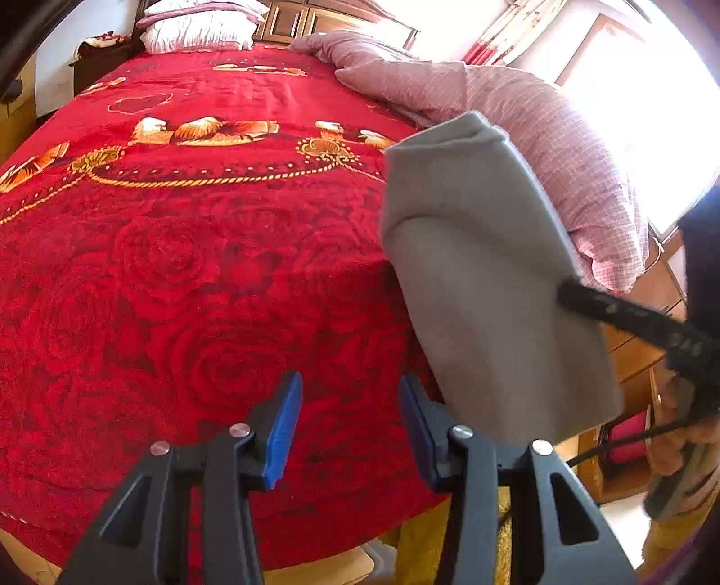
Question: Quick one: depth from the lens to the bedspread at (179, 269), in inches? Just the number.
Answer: 6.2

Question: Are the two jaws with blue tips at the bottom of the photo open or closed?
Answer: Open

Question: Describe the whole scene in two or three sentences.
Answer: A bed covered with a red, rose-patterned bedspread fills much of the view, with pillows at the far end and pink bedding along the right side. A piece of grey fabric is held up beside the bed by a dark gripper on the right. The dark jaws of another gripper, with blue inner tips, are at the bottom of the photo.

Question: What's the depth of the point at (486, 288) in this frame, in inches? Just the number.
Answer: 6.0

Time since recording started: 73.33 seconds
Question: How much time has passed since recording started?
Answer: 73.33 seconds have passed since recording started.

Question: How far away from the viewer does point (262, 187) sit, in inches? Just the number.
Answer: 9.0

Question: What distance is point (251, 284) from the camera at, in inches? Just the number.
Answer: 6.8

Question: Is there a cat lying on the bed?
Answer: No, there is no cat on the bed.

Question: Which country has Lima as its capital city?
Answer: Peru

